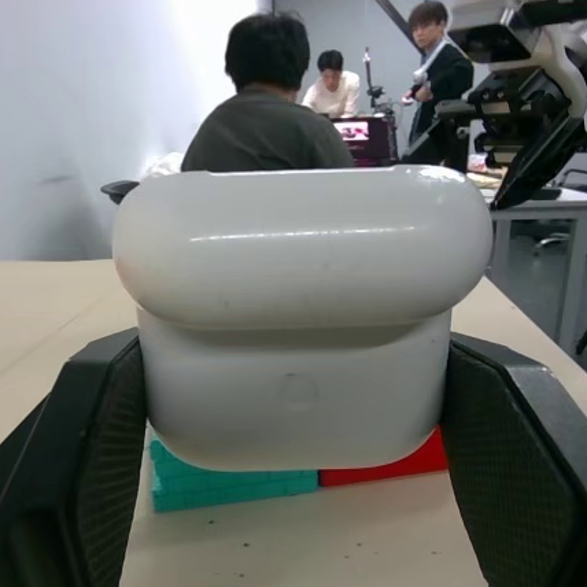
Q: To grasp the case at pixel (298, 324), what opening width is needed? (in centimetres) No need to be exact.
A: 5 centimetres
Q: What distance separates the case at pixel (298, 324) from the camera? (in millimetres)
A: 77 millimetres
